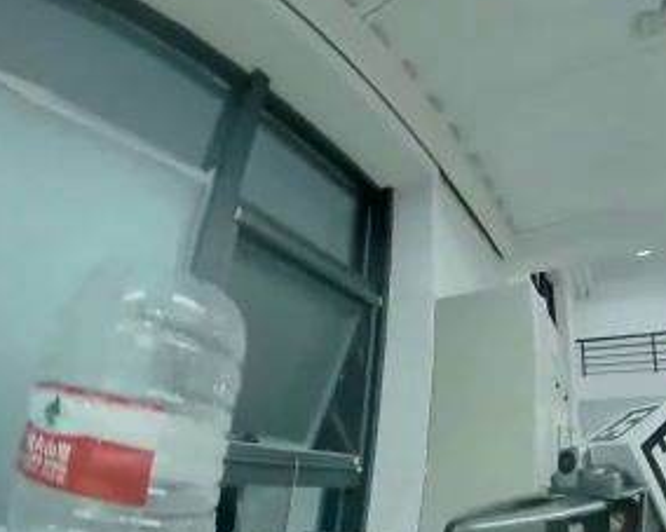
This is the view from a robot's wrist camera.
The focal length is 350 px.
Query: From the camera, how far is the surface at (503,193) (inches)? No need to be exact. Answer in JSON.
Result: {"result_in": 94}
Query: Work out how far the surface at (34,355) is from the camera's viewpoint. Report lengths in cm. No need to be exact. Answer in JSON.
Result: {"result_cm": 69}
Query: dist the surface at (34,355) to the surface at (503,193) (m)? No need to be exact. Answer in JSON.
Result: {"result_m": 2.63}
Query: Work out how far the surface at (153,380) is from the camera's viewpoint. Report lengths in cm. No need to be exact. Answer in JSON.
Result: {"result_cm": 30}
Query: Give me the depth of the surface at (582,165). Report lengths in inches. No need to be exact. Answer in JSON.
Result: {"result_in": 79}
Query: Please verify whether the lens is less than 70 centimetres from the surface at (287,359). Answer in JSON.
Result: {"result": false}
